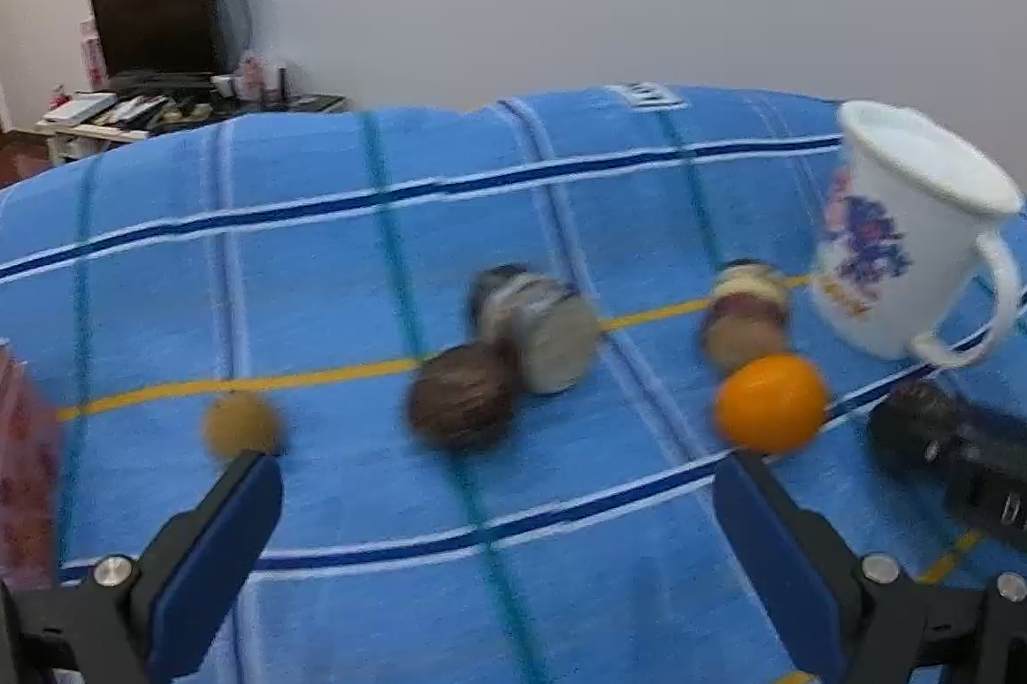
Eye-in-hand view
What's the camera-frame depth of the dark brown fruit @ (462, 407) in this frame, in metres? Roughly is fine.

0.17

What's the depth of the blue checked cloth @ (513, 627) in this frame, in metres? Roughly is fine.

0.13

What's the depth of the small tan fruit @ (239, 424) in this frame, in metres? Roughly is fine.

0.16

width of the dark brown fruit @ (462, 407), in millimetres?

35

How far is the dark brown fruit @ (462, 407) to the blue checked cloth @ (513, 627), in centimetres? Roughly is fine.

7

